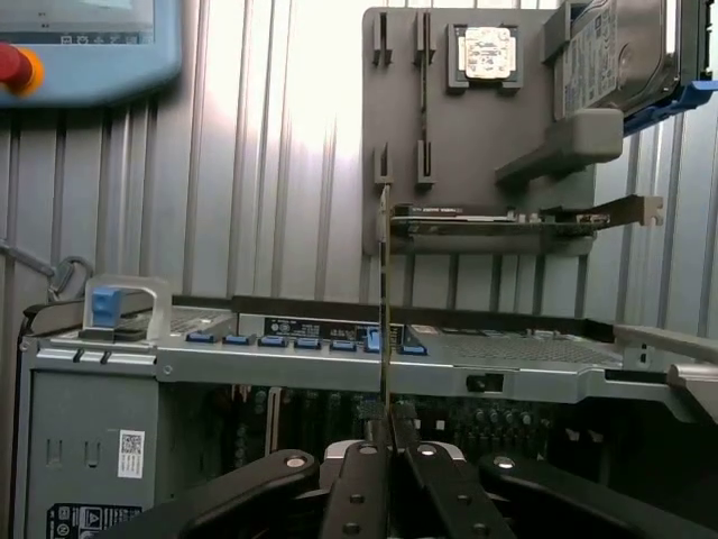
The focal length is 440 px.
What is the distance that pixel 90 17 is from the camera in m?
0.352

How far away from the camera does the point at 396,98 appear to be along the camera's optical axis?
0.385 m

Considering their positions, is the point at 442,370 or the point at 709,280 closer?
the point at 442,370

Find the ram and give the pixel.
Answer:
(384, 292)

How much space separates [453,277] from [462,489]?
0.321 meters

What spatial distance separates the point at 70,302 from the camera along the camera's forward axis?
0.259m

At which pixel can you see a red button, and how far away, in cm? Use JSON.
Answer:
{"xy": [17, 67], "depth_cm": 33.0}

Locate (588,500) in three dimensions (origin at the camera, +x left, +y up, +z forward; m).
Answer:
(-0.044, -0.043, 0.084)

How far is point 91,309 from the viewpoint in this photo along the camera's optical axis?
23.7cm

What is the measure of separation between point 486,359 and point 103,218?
0.342m

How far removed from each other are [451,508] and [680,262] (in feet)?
1.426

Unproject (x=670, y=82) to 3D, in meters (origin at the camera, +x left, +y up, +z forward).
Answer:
(-0.180, 0.111, 0.251)

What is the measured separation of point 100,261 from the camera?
0.389m

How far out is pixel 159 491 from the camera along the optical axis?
24.5 cm

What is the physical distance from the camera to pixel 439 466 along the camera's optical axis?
0.323ft

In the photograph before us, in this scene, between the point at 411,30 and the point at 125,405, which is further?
the point at 411,30

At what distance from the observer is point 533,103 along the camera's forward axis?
1.273 feet

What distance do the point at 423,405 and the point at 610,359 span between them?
0.161m

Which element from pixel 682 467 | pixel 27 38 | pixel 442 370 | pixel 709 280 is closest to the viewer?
pixel 442 370
